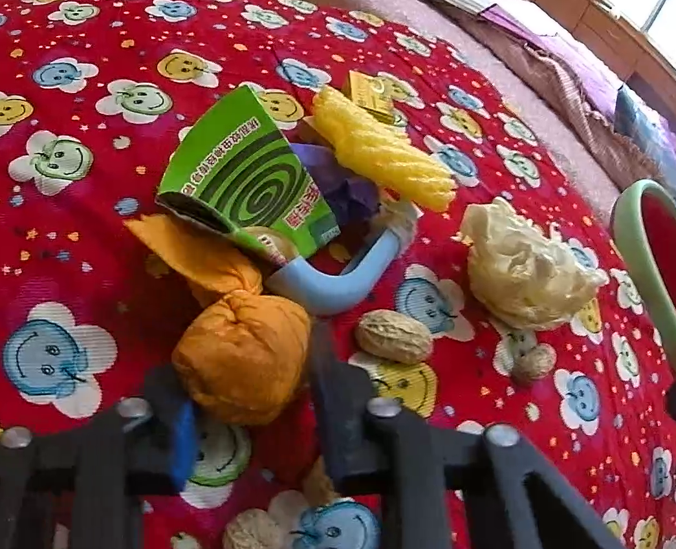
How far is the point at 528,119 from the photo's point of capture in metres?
0.639

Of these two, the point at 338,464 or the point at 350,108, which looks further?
the point at 350,108

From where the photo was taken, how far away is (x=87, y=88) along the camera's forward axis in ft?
0.512

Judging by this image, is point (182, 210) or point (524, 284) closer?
point (182, 210)

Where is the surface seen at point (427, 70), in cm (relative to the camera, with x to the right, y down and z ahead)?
(8.2, -16.8, 29.9)

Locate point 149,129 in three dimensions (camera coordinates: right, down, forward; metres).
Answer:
(-0.084, -0.066, 0.158)

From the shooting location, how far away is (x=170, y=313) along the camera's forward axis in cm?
12.2

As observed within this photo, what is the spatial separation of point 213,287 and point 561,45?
1.589 m

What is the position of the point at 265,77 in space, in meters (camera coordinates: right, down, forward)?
(-0.040, -0.115, 0.211)

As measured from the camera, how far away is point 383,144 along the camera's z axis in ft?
0.473

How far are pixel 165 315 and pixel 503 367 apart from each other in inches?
5.49

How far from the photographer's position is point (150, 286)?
0.405 ft

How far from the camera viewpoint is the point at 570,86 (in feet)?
2.138

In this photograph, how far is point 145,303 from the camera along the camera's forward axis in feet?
0.393

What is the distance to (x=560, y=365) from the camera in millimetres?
179

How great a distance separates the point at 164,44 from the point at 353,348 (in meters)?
0.205

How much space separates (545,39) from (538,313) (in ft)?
4.410

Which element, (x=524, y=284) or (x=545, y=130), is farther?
(x=545, y=130)

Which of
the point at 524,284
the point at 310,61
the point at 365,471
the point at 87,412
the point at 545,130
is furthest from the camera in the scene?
the point at 545,130

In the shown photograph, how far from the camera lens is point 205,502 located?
97 mm

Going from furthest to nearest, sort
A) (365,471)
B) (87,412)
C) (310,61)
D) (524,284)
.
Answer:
(310,61), (524,284), (87,412), (365,471)

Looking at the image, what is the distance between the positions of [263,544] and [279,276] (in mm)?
82
